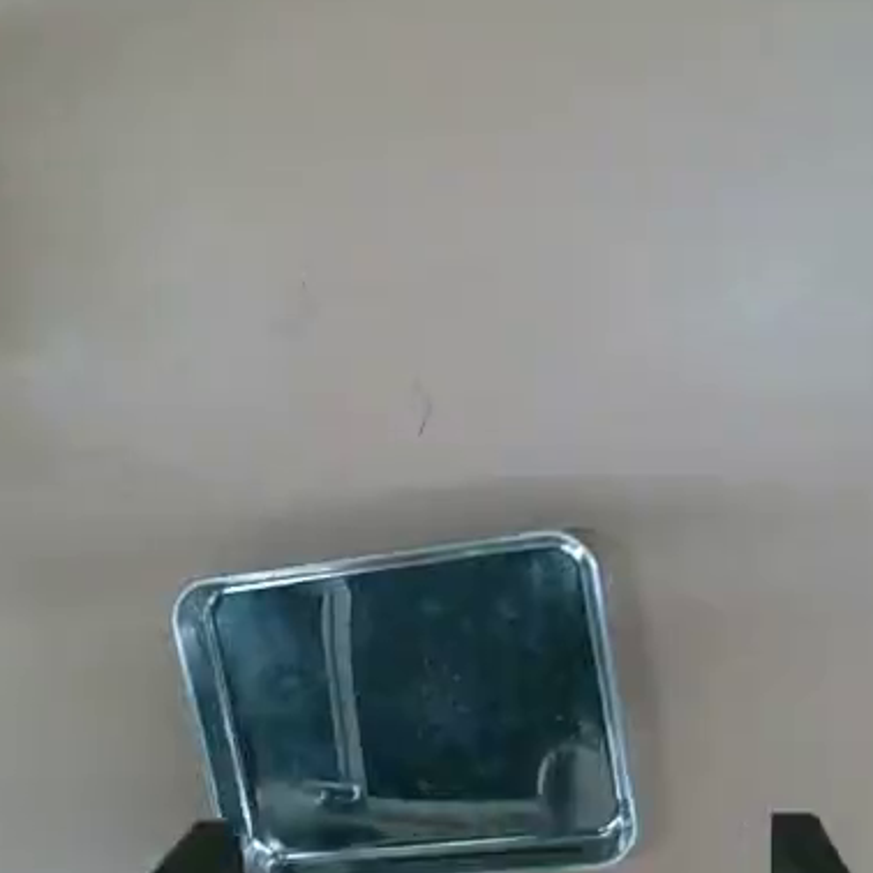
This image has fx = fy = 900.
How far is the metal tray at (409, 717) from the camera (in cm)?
57.8
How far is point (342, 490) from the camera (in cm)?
54.2
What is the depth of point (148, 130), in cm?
53.0
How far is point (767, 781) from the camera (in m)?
0.527
